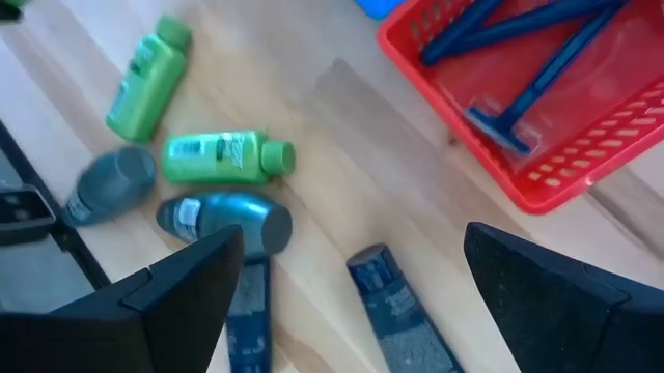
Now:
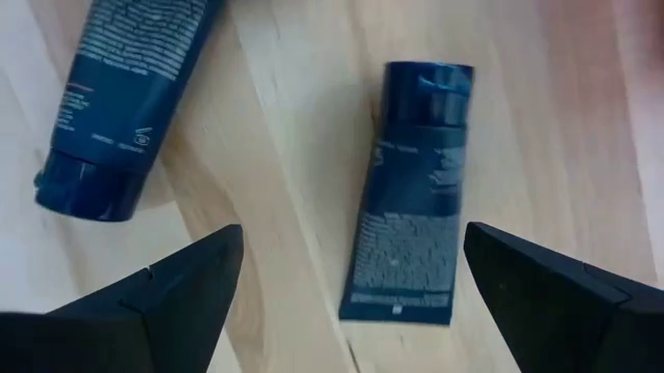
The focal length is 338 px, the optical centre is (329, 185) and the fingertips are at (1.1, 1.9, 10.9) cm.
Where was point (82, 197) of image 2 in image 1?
out of view
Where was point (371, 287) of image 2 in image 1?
out of view
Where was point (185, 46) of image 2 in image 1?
[262, 290]
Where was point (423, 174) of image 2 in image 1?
[388, 313]
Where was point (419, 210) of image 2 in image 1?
[400, 329]
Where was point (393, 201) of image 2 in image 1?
[384, 330]
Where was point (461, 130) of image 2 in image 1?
[393, 282]
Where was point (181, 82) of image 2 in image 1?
[267, 308]
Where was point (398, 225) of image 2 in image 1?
[395, 340]
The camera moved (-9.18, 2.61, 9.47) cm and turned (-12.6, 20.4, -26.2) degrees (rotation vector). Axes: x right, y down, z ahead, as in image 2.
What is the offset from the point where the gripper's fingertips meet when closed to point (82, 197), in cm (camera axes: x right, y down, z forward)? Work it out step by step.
Same point in image 1: out of view, so can't triangulate
Depth ≈ 10.4 cm
Right of the camera = (x − centre x) × depth ÷ focal length = (82 − 329) × 10.4 ÷ 338 = -7.6 cm
Down from the camera = (y − centre y) × depth ÷ focal length = (197 − 185) × 10.4 ÷ 338 = 0.4 cm
Offset = (right, down, depth) − fingertips = (-7.6, 0.4, 10.4) − (1.1, 1.9, 10.9) = (-8.7, -1.5, -0.5) cm
Would closing now pinch that exact spot? no
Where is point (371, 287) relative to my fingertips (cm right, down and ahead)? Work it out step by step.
Same point in image 1: out of view, so can't triangulate
Depth ≈ 13.0 cm
Right of the camera = (x − centre x) × depth ÷ focal length = (371 − 329) × 13.0 ÷ 338 = 1.6 cm
Down from the camera = (y − centre y) × depth ÷ focal length = (287 − 185) × 13.0 ÷ 338 = 3.9 cm
Offset = (right, down, depth) − fingertips = (1.6, 3.9, 13.0) − (1.1, 1.9, 10.9) = (0.5, 2.0, 2.1) cm
Would closing now pinch that exact spot? no
